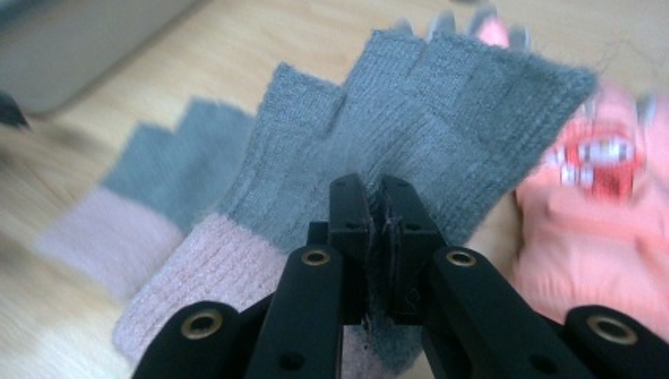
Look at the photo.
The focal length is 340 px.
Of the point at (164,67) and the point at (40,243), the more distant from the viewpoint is the point at (164,67).
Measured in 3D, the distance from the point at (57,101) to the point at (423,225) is 0.339 m.
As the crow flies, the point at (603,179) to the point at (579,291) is 0.078 m.
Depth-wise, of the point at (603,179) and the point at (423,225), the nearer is the point at (423,225).
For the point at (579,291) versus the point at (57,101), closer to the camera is the point at (579,291).
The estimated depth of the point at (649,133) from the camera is 0.205 m.
